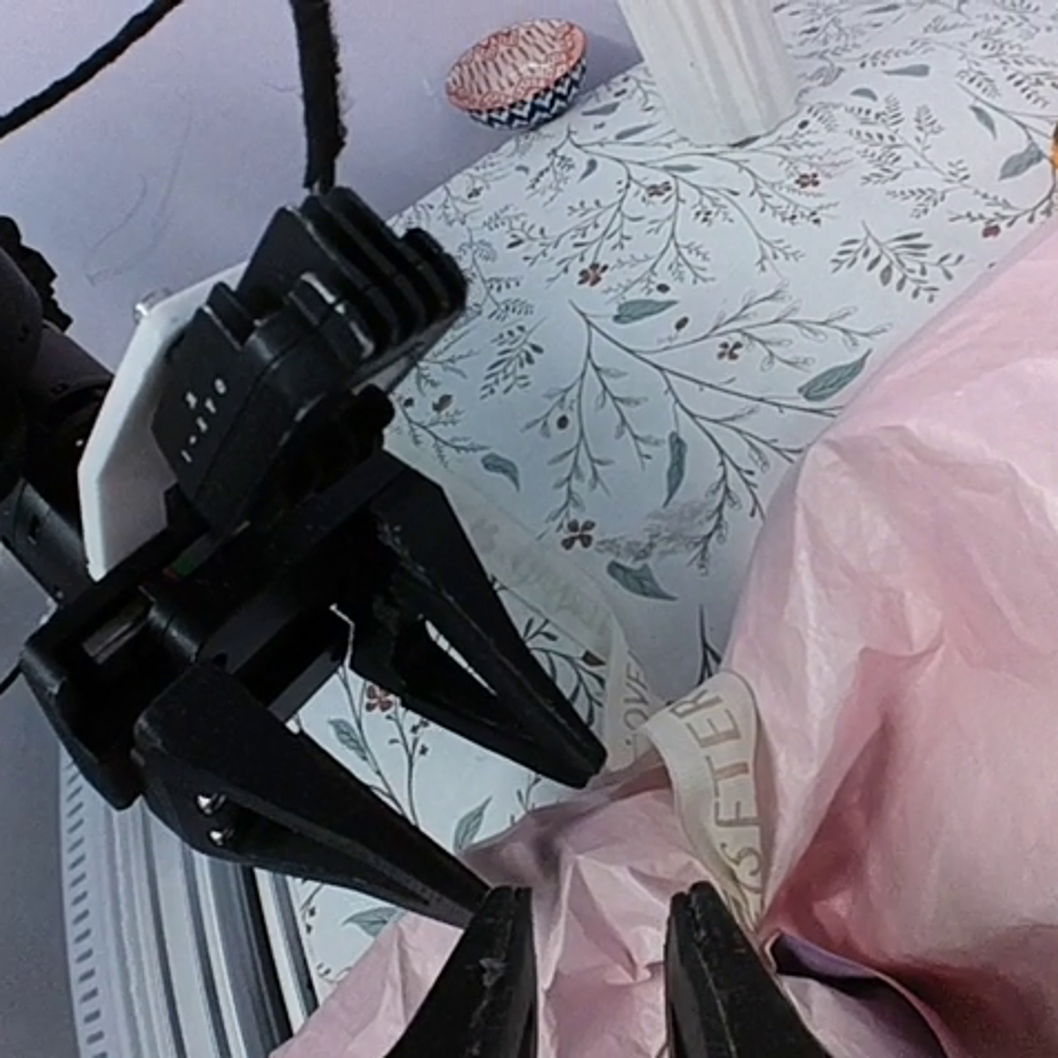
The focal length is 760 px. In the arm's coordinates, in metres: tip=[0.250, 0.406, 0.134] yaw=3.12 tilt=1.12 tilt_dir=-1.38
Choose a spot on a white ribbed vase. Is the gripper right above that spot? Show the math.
White ribbed vase: pixel (721, 65)
Spot straight below the gripper: (774, 952)
Gap right in the image ≈ 0.058 m (measured in the arm's xy plane; from this camera angle, the point appears left of the landing spot)
Gap up in the image ≈ 0.408 m
Image right, in the arm's axes = (cos(yaw), sin(yaw)) = (cos(3.12), sin(3.12)) = (-1.000, 0.022)
Image up, in the arm's axes = (-sin(yaw), cos(yaw)) = (-0.022, -1.000)
Move = gap right * image right + gap up * image up = 0.058 * (-1.000, 0.022) + 0.408 * (-0.022, -1.000) = (-0.067, -0.407) m
Target = tip + move = (0.250, 0.406) + (-0.067, -0.407) = (0.183, -0.001) m
Distance to move = sqrt((-0.067)^2 + (-0.407)^2) = 0.412 m
Lined up (within 0.02 m)? 0.412 >= 0.02, so no
